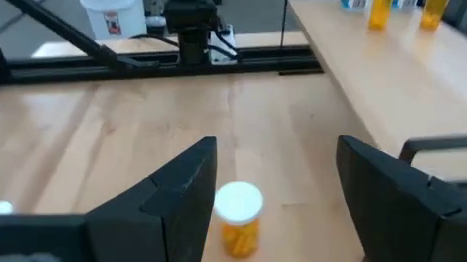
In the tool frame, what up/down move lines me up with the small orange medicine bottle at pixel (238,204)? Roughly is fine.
down: 142 millimeters
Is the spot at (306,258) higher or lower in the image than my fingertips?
lower
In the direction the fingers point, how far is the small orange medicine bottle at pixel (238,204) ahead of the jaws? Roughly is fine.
143 millimeters
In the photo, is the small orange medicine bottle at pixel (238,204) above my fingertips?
no
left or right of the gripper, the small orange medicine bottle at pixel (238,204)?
left
